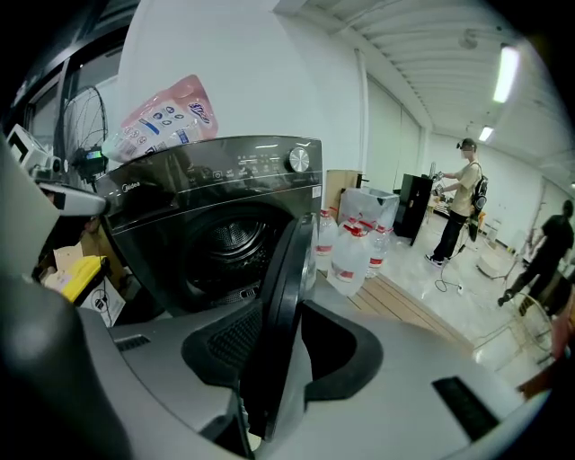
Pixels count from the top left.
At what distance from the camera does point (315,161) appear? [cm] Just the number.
36.2
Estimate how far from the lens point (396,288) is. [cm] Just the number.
101.5
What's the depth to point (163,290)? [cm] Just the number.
27.8
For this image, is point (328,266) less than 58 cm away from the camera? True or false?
False.
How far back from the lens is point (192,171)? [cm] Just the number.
22.7
